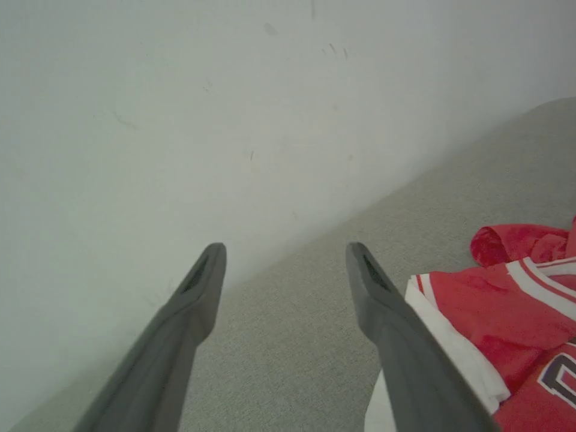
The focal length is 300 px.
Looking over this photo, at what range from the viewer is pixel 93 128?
0.326 metres

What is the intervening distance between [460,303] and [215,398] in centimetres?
23.3

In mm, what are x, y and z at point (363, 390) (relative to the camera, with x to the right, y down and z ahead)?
(59, 138, 231)

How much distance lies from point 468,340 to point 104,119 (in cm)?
41.2

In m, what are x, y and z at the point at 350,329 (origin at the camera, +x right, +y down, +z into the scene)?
(0.059, 0.108, 0.279)

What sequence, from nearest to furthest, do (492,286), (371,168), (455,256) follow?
(492,286) < (455,256) < (371,168)

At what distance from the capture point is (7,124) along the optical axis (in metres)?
0.294

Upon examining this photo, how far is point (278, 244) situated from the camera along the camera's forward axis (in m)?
0.506

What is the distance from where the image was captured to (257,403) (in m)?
0.253

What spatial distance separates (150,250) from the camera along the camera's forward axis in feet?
1.382

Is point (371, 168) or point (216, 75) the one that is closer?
point (216, 75)

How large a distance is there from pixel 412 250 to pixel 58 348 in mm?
520

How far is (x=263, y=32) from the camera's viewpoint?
344mm

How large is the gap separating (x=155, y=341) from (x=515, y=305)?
0.828 ft

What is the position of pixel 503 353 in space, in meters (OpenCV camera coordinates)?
(0.152, 0.098, 0.200)

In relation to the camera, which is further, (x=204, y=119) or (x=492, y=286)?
(x=204, y=119)

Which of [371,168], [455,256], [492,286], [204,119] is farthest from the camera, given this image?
[371,168]

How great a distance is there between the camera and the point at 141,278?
437mm

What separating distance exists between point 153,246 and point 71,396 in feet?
0.651

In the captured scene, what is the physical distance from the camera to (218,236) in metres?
0.453

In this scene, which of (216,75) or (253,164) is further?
(253,164)

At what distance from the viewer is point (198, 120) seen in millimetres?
363

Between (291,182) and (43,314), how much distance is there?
395mm
